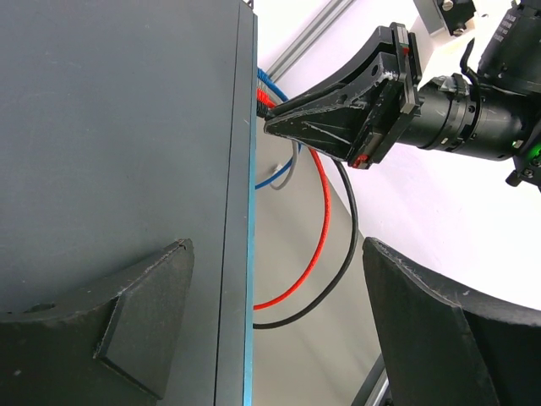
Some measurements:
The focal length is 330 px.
> Camera distance of point (365, 260)? Reply in plain English.
Around 143 mm.
> Could you tell me how far apart point (365, 260) and point (207, 91) really are? Reply in plain English.
Best guess: 143 mm.
> From the camera, how far is point (243, 52)? Reply in plain English.
255 mm, roughly.
> How far away does point (219, 284) sit from the point where this was shot? Reply in plain English.
Close to 163 mm.
> For my depth test, please say which of point (467, 329) and point (320, 368) is the farther object. Reply in plain English.
Farther: point (320, 368)
